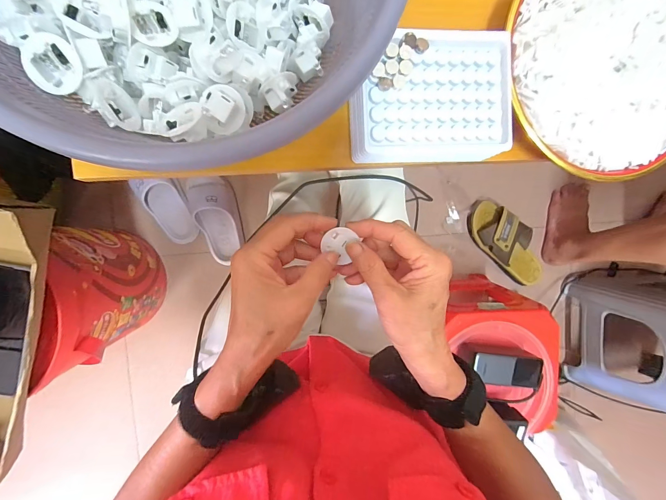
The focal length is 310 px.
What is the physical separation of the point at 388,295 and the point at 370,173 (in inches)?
11.21

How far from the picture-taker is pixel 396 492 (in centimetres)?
21.0

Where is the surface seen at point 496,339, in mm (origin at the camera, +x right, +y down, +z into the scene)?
(302, 166, 575)

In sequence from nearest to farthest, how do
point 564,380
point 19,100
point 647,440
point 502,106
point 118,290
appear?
point 19,100 → point 502,106 → point 118,290 → point 564,380 → point 647,440

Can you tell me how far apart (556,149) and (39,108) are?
0.40 m

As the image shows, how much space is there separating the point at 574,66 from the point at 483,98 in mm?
101

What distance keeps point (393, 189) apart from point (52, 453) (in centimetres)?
121.1

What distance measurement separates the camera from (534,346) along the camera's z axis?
58.0 centimetres

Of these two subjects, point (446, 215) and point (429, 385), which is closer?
point (429, 385)

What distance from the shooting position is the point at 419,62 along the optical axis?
0.26 m

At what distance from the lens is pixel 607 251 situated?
70.7cm

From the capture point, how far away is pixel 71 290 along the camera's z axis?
43.4cm

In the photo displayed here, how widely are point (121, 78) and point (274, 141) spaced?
14.0 cm

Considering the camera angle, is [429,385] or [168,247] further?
[168,247]

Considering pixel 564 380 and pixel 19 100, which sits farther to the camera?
pixel 564 380

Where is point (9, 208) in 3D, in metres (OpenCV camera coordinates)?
(-0.343, -0.044, 0.329)

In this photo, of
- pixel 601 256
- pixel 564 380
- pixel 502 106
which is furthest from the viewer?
pixel 564 380

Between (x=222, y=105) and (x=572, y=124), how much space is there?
0.32m

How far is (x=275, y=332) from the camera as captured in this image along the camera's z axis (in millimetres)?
213

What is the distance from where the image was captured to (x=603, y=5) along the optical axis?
0.904 ft

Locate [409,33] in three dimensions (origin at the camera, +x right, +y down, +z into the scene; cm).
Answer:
(6.1, -17.3, 24.7)

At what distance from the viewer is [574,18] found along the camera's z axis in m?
0.28

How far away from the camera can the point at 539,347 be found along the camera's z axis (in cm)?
58.0
